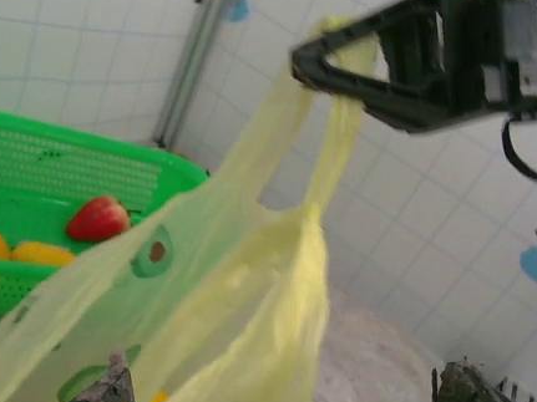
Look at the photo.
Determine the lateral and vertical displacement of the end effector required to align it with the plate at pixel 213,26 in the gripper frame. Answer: I can't find the plate in this picture.
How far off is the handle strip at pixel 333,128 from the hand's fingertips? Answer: 0.181m.
